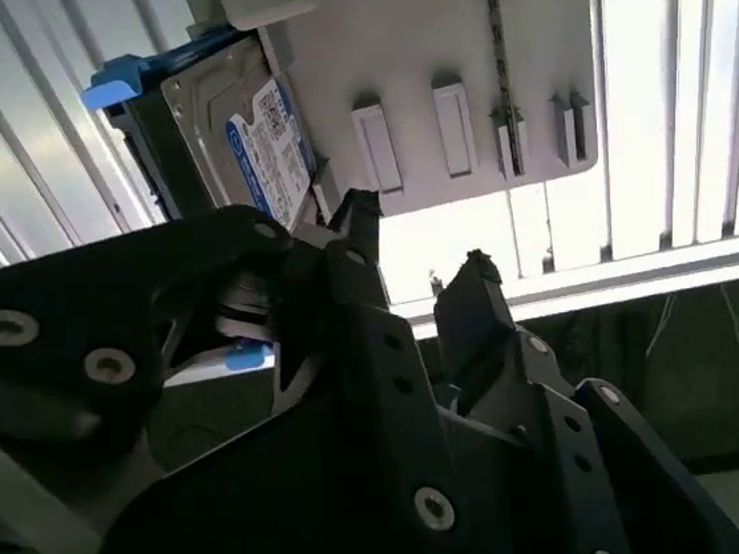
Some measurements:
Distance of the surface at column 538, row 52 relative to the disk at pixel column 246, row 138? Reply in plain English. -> Straight-line distance, the disk at pixel column 246, row 138 to the surface at column 538, row 52: 173 mm.
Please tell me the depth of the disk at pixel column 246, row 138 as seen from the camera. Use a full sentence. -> In this image, the depth of the disk at pixel column 246, row 138 is roughly 221 mm.
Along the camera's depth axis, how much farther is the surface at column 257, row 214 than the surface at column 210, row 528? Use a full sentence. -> Measured from the camera, the surface at column 257, row 214 sits behind the surface at column 210, row 528 by 50 mm.
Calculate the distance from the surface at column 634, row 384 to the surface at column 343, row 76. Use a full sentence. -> The actual distance between the surface at column 634, row 384 and the surface at column 343, row 76 is close to 1479 mm.
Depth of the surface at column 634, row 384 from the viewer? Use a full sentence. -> Along the camera's viewing axis, the surface at column 634, row 384 is 1486 mm out.
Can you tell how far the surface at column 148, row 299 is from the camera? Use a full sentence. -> The surface at column 148, row 299 lies at roughly 77 mm from the camera.
